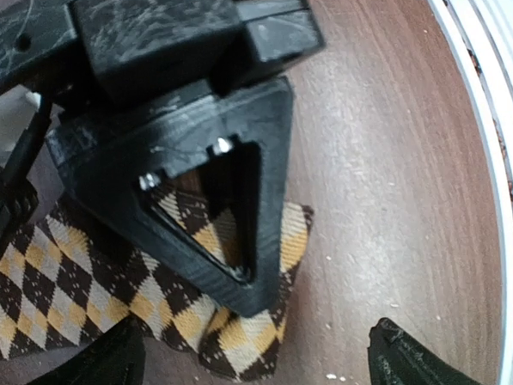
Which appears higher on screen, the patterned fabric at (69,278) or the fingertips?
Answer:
the patterned fabric at (69,278)
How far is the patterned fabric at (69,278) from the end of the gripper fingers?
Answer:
10.9 cm
